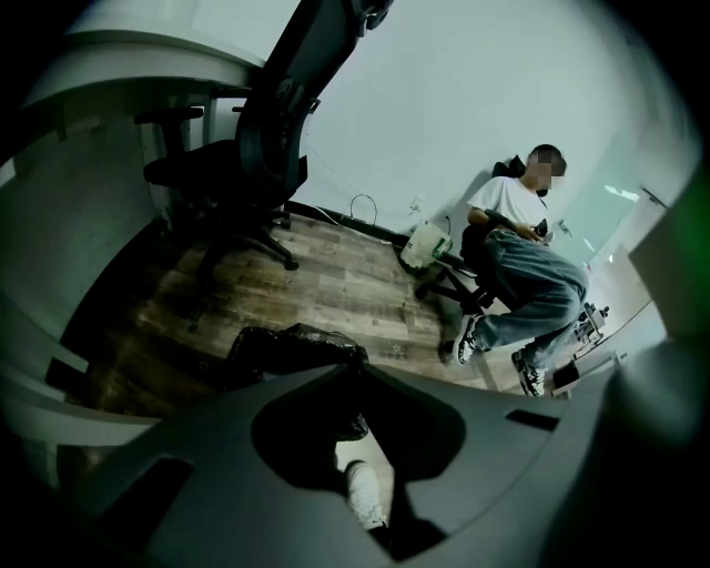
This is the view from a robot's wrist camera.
<question>What distance is there between the spot at [327, 133] and the spot at [459, 178]?
a: 34 cm b: 55 cm c: 87 cm</question>
<answer>c</answer>
<question>What is the Euclidean distance between the spot at [223, 308] and the spot at [314, 245]?
a: 59 cm b: 85 cm</question>
<answer>a</answer>
<question>Calculate the distance from the spot at [406, 363] to the spot at [298, 337].
a: 56 cm b: 98 cm</question>
<answer>a</answer>
